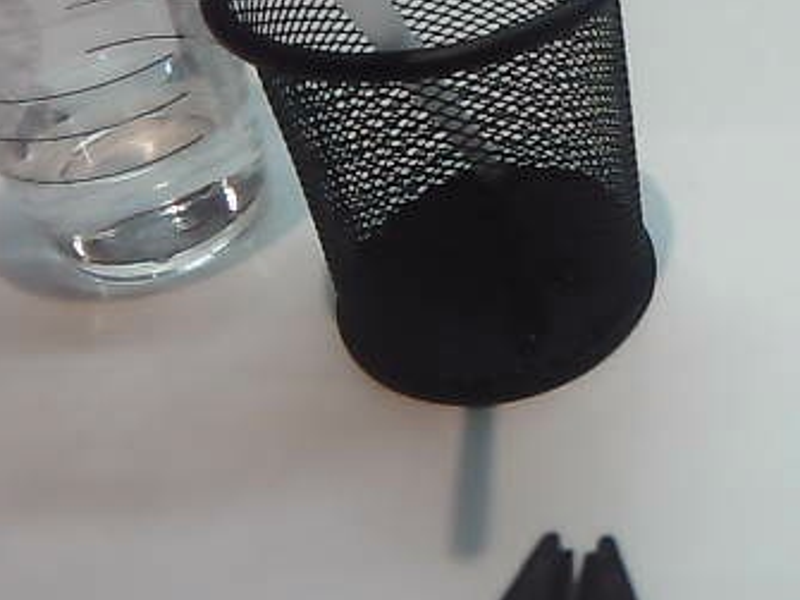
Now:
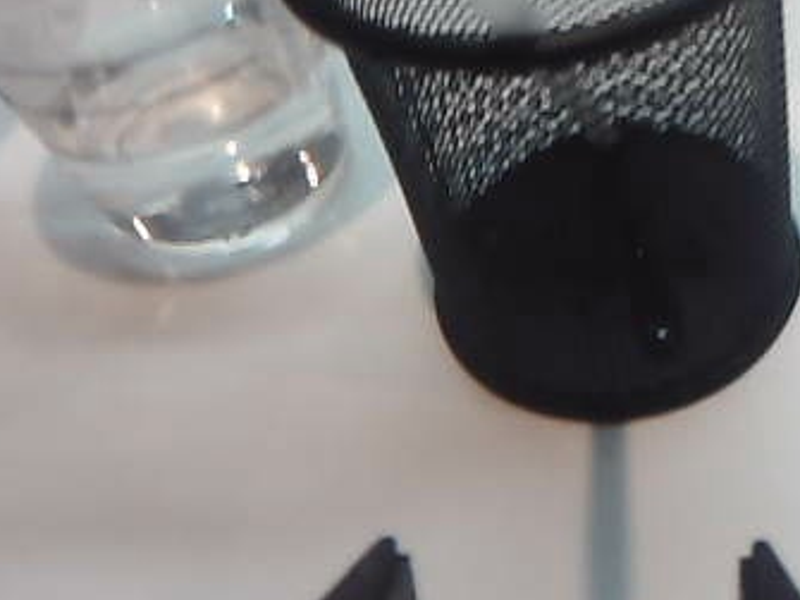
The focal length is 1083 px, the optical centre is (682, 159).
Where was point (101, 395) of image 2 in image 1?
[35, 392]
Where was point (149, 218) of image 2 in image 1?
[87, 242]
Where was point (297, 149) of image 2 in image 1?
[220, 184]
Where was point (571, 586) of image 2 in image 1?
[440, 536]
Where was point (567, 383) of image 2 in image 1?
[446, 371]
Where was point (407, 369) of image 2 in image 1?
[309, 367]
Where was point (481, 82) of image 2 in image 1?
[365, 91]
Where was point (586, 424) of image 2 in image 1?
[460, 406]
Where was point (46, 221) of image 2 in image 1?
out of view
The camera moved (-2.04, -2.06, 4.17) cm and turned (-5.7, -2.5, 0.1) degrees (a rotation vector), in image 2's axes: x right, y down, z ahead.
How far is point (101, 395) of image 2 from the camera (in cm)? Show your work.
Same point in image 1: (35, 392)
Lens distortion: small
With the camera's turn undone = (35, 392) rotated by (5.7, 2.5, -0.1) degrees = (107, 278)
Shift in y = 278 − 395 = -117 px
Pixels from centre = 278 − 159 = 119 px
Depth = (focal length × move down − pixels from centre × move ahead) ÷ shift = (1083 × (-2.06) − 119 × 4.17) ÷ (-117) = (-2230.98 − 496.23) ÷ (-117) = -2727.21 ÷ (-117) = 23.3 cm
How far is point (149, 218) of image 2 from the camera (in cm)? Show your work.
Same point in image 1: (87, 242)
Lens distortion: small
With the camera's turn undone = (87, 242) rotated by (5.7, 2.5, -0.1) degrees = (149, 134)
Shift in y = 134 − 218 = -84 px
Pixels from centre = 134 − 159 = -25 px
Depth = (focal length × move down − pixels from centre × move ahead) ÷ shift = (1083 × (-2.06) − (-25) × 4.17) ÷ (-84) = (-2230.98 − (-104.25)) ÷ (-84) = -2126.73 ÷ (-84) = 25.3 cm
